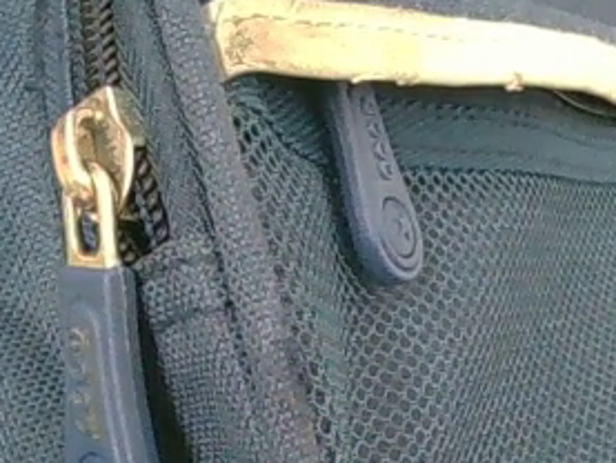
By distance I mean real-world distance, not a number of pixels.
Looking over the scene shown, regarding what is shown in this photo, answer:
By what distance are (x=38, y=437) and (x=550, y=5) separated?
4.38 inches

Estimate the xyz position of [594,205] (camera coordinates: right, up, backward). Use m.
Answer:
(0.050, 0.004, -0.153)

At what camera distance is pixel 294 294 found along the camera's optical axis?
3.52 inches

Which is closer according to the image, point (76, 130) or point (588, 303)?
point (76, 130)

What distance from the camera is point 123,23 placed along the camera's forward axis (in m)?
0.100

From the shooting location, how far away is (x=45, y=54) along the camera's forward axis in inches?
4.28

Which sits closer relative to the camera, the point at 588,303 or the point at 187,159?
the point at 187,159

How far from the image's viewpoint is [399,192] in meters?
0.114

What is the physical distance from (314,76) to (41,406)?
0.050 meters

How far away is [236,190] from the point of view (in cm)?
8.9

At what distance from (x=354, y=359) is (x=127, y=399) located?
0.031 m

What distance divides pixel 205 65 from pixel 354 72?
2.4 centimetres

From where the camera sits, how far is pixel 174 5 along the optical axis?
9.6 centimetres

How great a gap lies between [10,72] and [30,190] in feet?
0.053

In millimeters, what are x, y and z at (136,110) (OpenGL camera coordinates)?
(-18, 13, -97)

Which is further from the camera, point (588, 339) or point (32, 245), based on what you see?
point (588, 339)

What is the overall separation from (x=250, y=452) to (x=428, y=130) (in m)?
0.059

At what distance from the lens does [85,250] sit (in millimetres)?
93

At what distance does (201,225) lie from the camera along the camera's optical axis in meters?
0.090

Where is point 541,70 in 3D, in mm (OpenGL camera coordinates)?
(36, 25, -138)

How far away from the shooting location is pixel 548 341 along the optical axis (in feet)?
0.434
